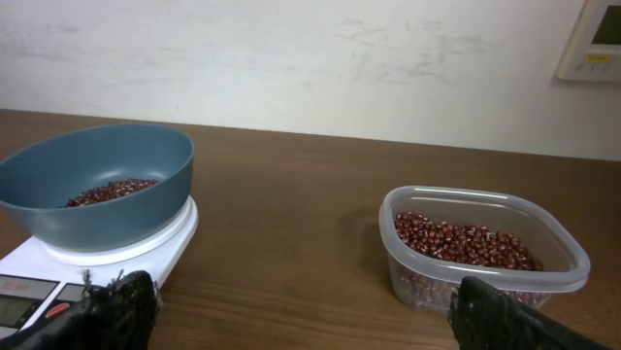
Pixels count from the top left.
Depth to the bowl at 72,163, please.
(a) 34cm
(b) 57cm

(a) 34cm

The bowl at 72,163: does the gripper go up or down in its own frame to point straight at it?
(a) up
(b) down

(b) down

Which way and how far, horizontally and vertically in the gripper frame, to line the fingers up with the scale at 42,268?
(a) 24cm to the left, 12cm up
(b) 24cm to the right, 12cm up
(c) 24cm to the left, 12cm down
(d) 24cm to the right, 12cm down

(c) 24cm to the left, 12cm down

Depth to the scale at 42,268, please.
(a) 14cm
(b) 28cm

(b) 28cm

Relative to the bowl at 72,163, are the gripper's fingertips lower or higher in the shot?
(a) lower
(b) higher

(a) lower

